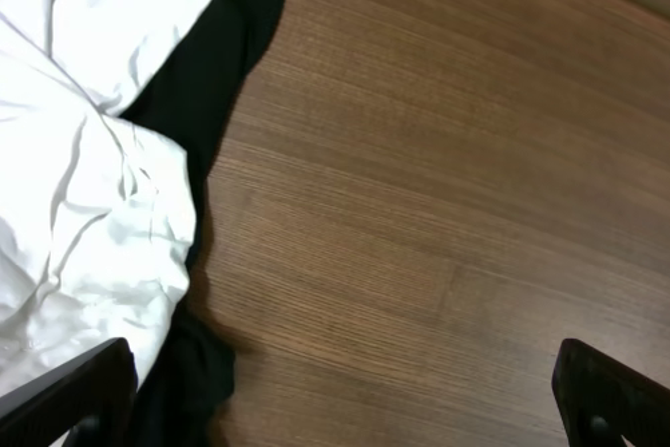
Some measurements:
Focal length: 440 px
<question>Which side of the fingers is the white cloth at column 28, row 166 on, and how far over?</question>
<answer>19.0 centimeters to the left</answer>
<question>Would the gripper still be short of the white cloth at column 28, row 166 after advancing 9 centimeters in the direction it points?</question>
<answer>yes</answer>
